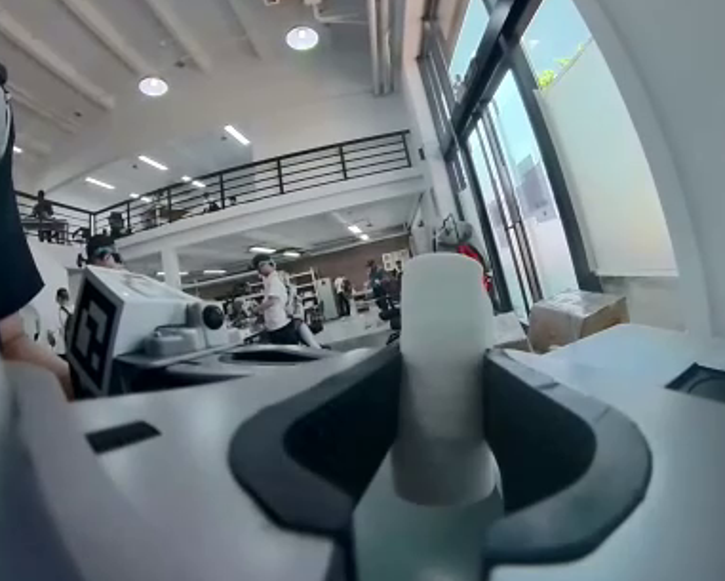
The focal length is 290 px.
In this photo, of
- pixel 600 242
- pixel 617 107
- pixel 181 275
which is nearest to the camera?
pixel 617 107

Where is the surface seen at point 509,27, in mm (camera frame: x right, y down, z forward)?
(924, -1802, 1267)

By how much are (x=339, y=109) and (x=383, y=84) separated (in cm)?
96.4

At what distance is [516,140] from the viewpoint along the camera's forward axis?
1.869 m

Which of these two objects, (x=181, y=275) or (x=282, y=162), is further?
(x=181, y=275)

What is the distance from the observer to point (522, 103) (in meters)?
1.504

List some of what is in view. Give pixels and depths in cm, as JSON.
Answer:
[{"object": "small white tube", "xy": [442, 364], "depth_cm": 10.2}]

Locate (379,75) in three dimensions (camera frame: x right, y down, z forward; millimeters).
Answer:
(109, -3874, 4363)

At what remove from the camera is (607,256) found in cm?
129.4

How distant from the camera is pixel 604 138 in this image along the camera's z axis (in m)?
0.991

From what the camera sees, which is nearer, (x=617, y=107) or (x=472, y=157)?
(x=617, y=107)

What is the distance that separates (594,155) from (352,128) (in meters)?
4.511

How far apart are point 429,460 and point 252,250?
6114 millimetres

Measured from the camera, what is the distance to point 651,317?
115.5cm

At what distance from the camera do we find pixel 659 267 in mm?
935

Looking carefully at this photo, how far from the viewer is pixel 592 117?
1006 millimetres

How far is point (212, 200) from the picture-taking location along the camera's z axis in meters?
5.121

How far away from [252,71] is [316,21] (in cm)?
165.5
